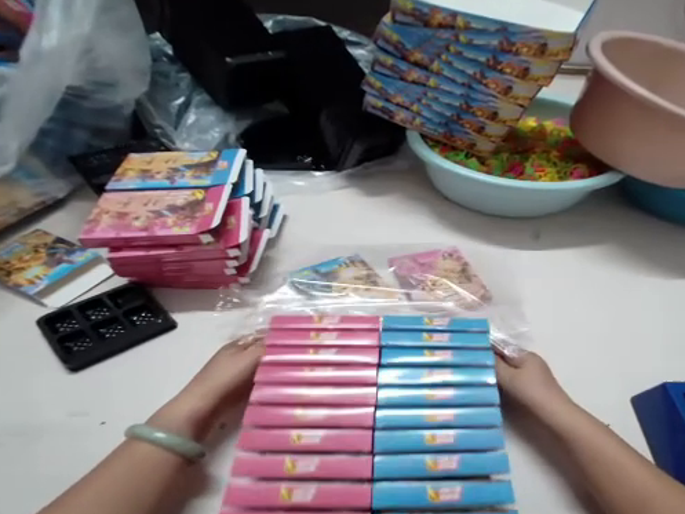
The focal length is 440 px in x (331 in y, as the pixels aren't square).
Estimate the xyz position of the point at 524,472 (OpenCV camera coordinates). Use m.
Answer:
(0.172, 0.271, 0.366)

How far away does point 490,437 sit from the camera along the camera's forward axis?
294 mm

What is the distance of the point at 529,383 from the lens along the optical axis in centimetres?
36.5

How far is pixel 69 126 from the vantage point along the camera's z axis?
25.82 inches

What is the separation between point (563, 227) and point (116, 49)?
0.676 metres

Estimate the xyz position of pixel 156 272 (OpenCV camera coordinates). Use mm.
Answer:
(-204, 26, 539)

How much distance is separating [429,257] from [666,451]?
0.371m

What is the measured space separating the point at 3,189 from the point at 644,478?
80.4cm

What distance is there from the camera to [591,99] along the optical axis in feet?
1.839

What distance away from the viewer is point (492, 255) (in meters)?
0.590

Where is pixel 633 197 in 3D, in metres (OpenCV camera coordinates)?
(0.445, -0.122, 0.627)

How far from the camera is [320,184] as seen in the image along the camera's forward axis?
0.713 meters

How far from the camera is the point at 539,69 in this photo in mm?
489

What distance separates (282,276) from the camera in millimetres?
570

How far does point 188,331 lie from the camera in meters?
0.535
